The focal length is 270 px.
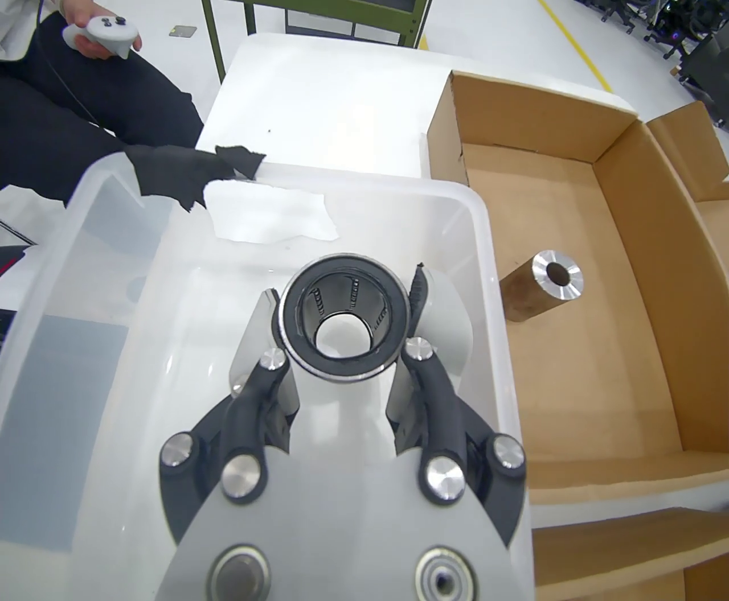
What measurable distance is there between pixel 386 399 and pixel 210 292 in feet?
0.501

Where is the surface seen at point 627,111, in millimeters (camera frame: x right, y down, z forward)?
(273, -180, 244)

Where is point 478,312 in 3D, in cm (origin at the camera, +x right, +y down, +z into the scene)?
(5.5, 1.0, 12.0)

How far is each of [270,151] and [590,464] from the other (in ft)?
1.228

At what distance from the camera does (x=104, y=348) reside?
138mm

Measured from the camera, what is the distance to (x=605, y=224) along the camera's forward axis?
10.38 inches

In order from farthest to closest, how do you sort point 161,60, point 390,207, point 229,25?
point 229,25, point 161,60, point 390,207

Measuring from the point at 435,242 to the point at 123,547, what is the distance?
259 millimetres

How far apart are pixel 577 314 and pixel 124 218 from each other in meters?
0.328

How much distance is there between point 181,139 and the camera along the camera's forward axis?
500 millimetres

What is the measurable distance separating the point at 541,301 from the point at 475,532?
0.559 ft

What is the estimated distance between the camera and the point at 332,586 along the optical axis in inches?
1.66

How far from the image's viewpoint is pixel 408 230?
165 millimetres

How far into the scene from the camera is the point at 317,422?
17.9cm

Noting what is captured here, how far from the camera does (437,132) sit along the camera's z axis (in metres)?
0.254

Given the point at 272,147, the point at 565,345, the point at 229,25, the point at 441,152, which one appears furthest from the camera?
the point at 229,25

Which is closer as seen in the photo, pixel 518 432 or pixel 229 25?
pixel 518 432

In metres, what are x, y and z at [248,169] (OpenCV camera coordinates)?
(-0.052, -0.058, 0.129)

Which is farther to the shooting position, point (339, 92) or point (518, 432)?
point (339, 92)

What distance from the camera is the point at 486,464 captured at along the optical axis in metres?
0.066

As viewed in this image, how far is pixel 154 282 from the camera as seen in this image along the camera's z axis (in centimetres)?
18.4

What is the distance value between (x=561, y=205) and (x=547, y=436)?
22.1 centimetres
